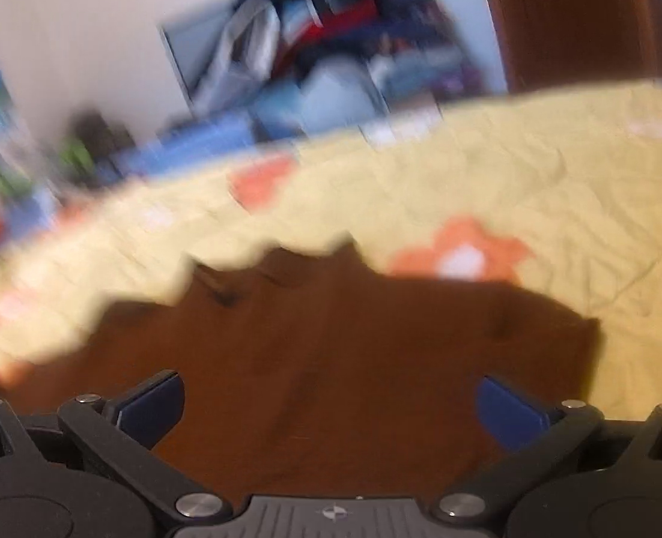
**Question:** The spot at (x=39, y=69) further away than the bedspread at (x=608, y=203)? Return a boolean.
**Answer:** true

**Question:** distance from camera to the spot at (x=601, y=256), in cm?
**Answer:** 22.8

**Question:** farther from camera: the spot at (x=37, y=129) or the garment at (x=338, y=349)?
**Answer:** spot at (x=37, y=129)

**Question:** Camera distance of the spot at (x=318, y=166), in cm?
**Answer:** 50.7

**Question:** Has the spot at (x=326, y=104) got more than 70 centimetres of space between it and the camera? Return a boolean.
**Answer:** true

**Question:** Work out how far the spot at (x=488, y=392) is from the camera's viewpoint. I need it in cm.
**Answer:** 10.8

